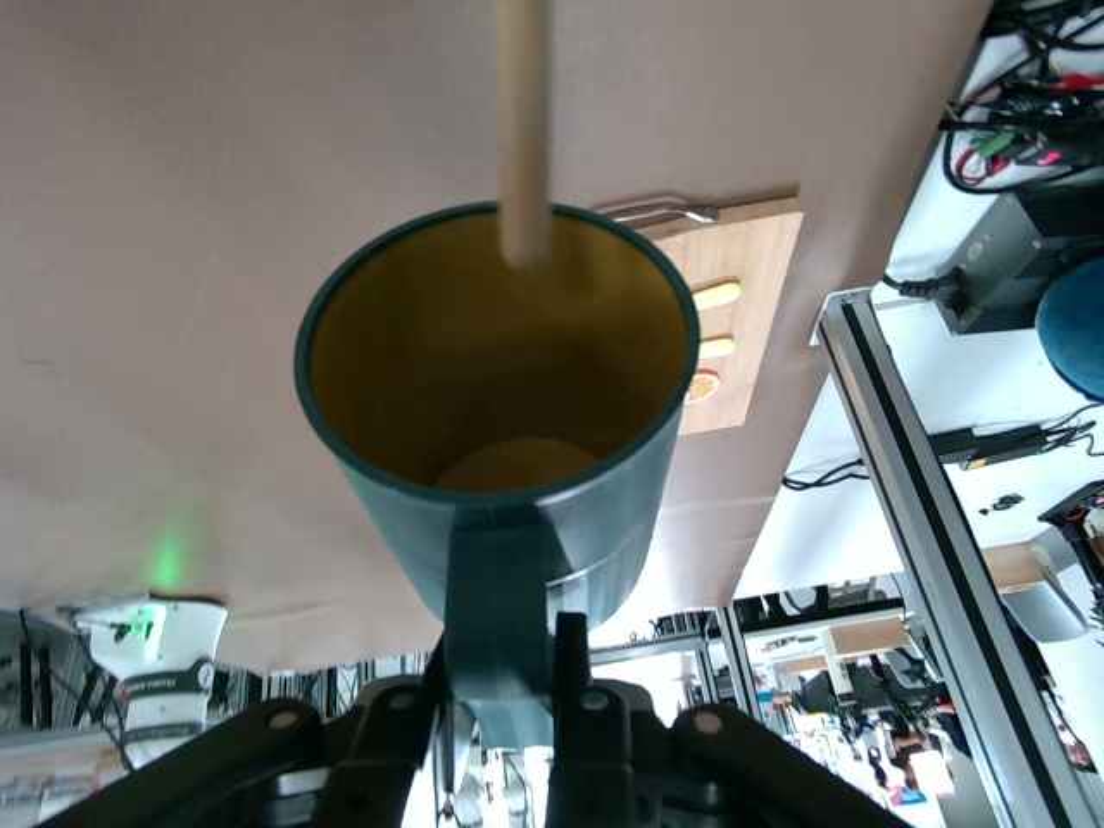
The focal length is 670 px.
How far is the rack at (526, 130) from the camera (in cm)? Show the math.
True size ≈ 3.0 cm
Edges: (499, 133), (549, 133)
Size in pixels = 549 − 499 = 50 px
Distance from the camera = focal length × true size ÷ size in pixels = 670 × 3.0 ÷ 50 = 40.2 cm
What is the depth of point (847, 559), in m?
1.44
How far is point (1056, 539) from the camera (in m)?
1.48
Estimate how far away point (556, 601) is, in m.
0.15
